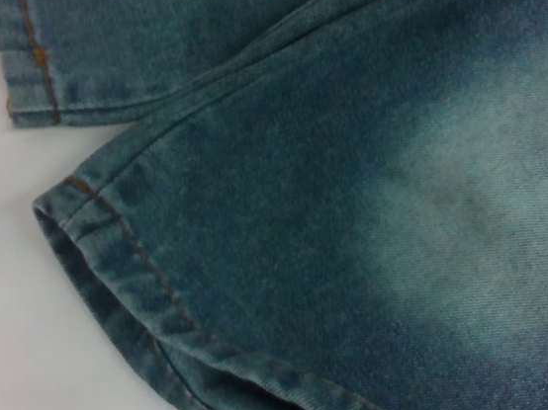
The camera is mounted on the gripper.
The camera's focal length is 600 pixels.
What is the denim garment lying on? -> A plain white surface
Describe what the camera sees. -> A close-up shows part of a blue denim garment with two hemmed leg ends and brownish-orange stitching. The denim has a faded, lighter patch on the right, and a plain pale surface shows at the left. The picture is slightly blurry.
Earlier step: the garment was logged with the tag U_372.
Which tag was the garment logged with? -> U_372
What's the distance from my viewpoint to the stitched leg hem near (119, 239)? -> It's roughly 21.2 centimetres from the lens.
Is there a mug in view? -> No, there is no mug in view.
